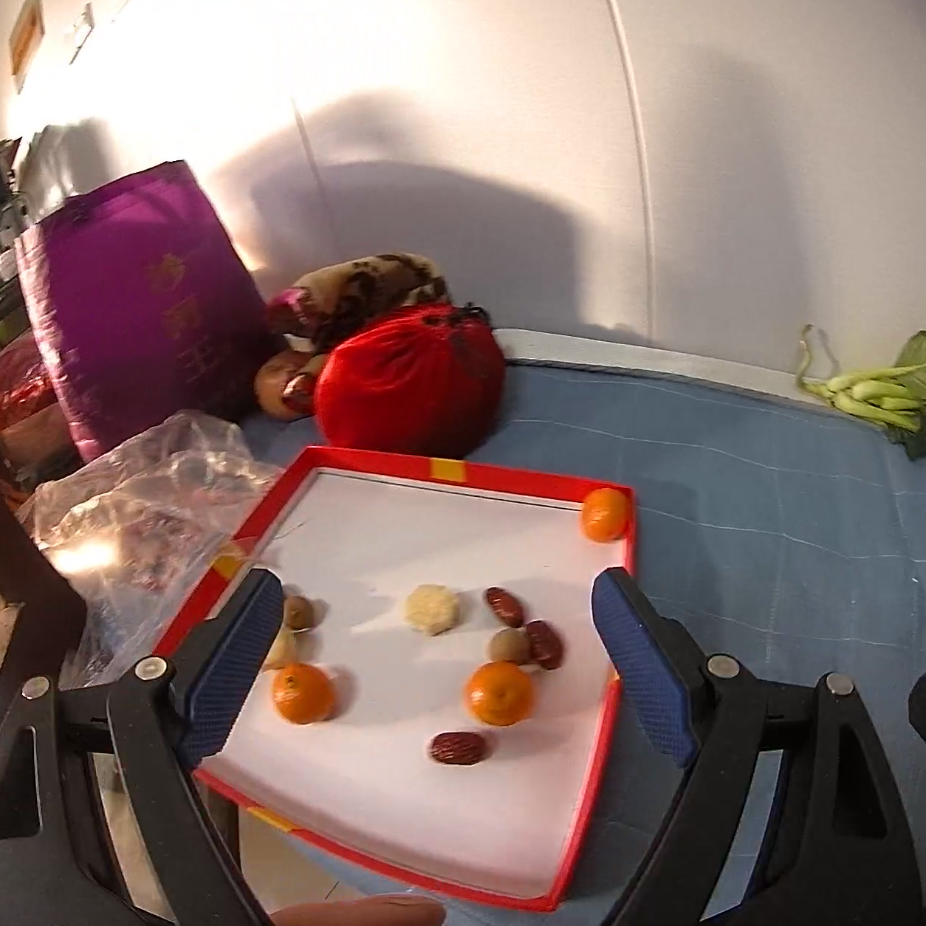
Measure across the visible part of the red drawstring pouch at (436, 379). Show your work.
Real size ≈ 15.9 cm
Endpoints: (324, 367), (502, 386)
Apparent size = √((502 − 324)² + (386 − 367)²) = 179 px
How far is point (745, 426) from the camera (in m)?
0.327
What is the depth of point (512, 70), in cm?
31.4
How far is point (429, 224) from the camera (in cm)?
47.6
